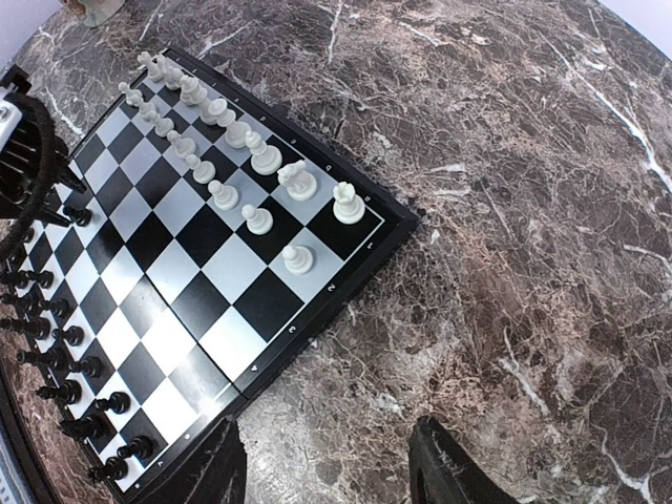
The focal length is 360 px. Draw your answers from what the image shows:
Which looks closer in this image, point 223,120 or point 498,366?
point 498,366

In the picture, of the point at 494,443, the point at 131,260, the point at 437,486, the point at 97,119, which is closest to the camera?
the point at 437,486

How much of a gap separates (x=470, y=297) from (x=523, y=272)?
0.04 meters

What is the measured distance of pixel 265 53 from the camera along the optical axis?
0.28m

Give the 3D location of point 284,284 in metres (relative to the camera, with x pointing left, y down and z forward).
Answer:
(0.024, 0.018, 0.203)

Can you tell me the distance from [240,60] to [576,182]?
0.28m

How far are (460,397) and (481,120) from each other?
0.595 feet

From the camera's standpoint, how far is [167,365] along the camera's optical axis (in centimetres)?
20.4

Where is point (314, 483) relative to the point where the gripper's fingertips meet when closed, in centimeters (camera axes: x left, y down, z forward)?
(0.8, 8.7, 9.3)

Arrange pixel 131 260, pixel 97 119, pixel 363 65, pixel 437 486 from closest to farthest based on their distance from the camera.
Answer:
1. pixel 437 486
2. pixel 131 260
3. pixel 363 65
4. pixel 97 119

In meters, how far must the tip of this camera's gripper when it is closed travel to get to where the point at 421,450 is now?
0.03

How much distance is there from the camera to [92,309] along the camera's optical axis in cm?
22.5

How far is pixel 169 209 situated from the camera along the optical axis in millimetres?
231

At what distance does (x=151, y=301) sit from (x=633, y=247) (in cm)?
32.5

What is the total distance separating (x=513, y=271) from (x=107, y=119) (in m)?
0.35

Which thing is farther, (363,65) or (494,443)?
(363,65)

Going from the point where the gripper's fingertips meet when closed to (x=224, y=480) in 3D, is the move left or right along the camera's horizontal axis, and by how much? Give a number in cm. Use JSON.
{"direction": "left", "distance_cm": 2.6}

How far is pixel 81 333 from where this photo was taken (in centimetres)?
22.1

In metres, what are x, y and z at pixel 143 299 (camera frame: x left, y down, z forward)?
(0.122, 0.031, 0.218)

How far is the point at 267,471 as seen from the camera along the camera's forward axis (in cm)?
19.2

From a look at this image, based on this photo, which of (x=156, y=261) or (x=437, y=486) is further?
(x=156, y=261)

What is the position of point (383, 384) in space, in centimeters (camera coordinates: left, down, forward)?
(-3.3, 7.5, 19.5)

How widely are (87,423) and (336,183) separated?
240mm

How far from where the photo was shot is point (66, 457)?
21.7cm

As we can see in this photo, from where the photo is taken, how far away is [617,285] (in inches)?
7.04

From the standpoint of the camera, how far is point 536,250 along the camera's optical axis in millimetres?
196

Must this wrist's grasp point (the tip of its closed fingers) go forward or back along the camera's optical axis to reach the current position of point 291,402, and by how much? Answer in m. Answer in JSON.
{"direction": "forward", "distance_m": 0.108}
